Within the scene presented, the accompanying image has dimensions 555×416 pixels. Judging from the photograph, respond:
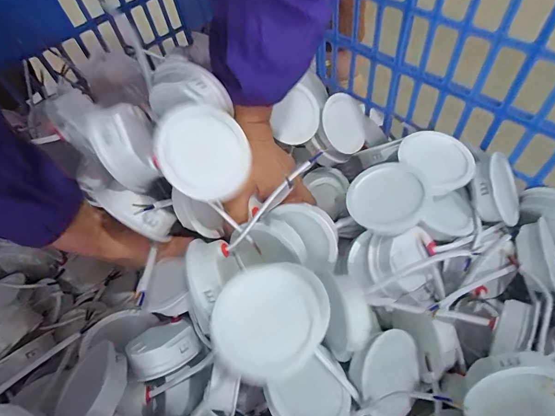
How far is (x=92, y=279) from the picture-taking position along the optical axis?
15.59 inches

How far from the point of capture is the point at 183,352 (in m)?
0.293

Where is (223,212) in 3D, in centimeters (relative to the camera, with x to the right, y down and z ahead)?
(-4.5, 0.4, 28.0)

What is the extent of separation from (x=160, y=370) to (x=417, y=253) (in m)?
0.246

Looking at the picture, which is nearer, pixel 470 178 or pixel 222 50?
pixel 222 50

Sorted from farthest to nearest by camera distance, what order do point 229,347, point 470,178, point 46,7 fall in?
point 46,7
point 470,178
point 229,347

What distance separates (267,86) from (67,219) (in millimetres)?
203

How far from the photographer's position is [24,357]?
31.9cm

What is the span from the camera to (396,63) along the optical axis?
1.204ft

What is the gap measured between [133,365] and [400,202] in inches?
10.61

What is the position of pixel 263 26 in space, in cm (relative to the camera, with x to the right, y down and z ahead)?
(-1.1, -14.2, 26.7)

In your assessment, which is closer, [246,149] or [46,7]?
[246,149]

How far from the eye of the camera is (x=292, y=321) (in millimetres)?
220

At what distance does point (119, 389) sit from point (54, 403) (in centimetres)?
6.1

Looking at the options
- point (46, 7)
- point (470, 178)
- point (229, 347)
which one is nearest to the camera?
point (229, 347)

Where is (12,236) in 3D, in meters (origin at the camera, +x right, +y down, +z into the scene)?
(-0.212, 0.023, 0.277)

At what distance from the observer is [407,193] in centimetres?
29.2

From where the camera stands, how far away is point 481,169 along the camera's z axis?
0.317 metres

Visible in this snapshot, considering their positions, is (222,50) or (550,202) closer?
(222,50)

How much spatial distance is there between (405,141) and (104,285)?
37.3 cm

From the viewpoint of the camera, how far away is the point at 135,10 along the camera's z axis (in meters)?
0.531

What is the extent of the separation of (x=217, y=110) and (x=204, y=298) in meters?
0.147

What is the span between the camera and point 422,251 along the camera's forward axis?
0.301 m
